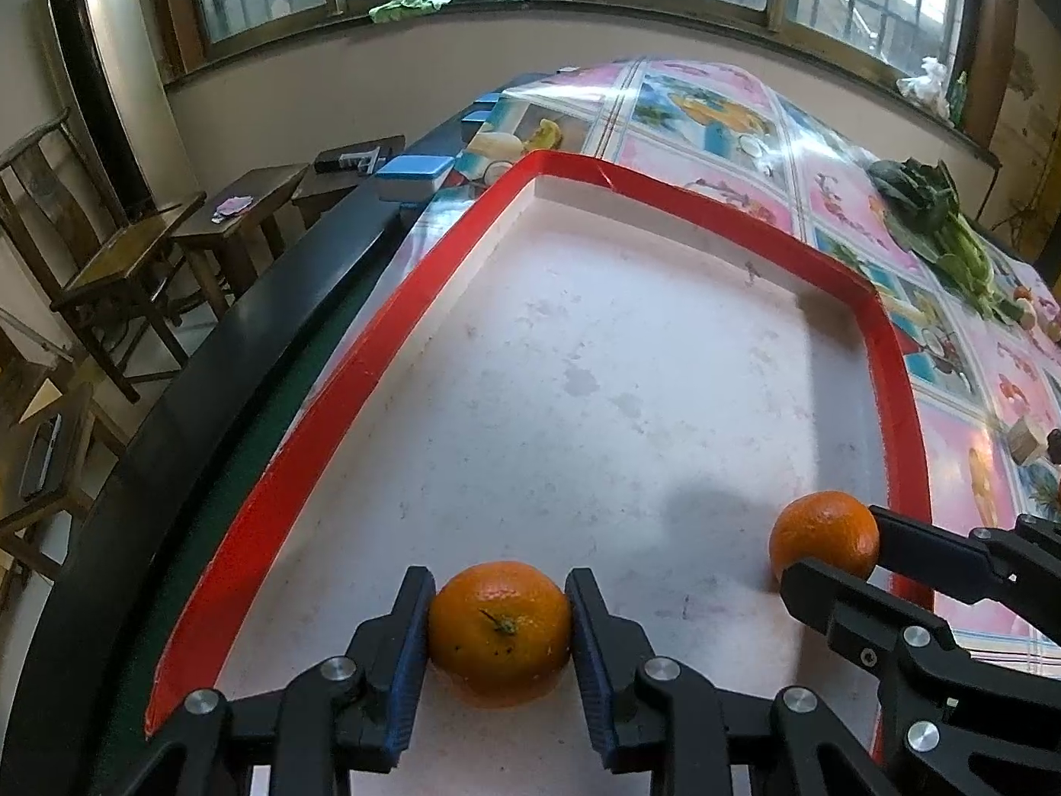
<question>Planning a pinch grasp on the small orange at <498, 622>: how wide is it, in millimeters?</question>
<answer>Side to side, the width of the small orange at <498, 622> is about 30 millimeters.</answer>
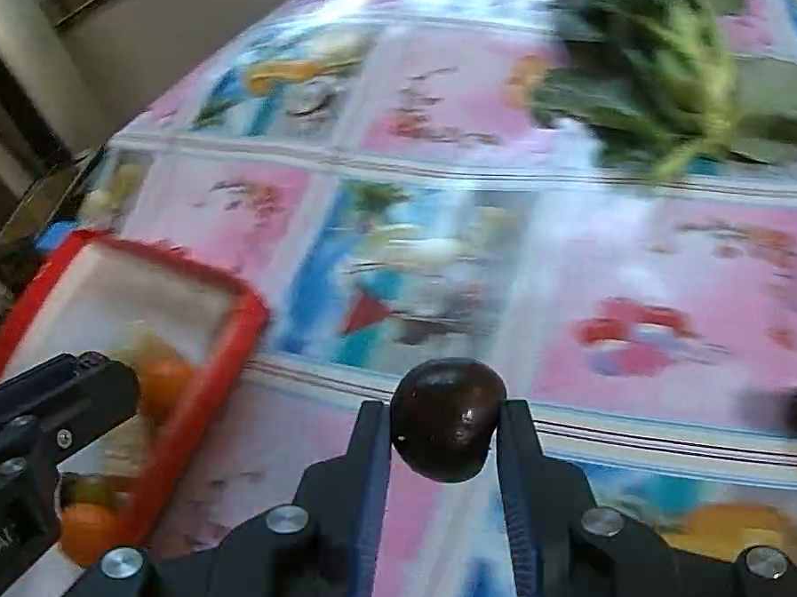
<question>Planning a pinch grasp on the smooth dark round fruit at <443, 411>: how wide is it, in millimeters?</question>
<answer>Side to side, the width of the smooth dark round fruit at <443, 411> is about 22 millimeters.</answer>
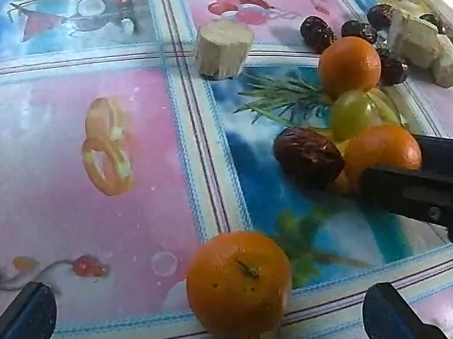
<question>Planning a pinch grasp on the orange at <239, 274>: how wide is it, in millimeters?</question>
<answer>Side to side, the width of the orange at <239, 274> is about 31 millimeters.</answer>
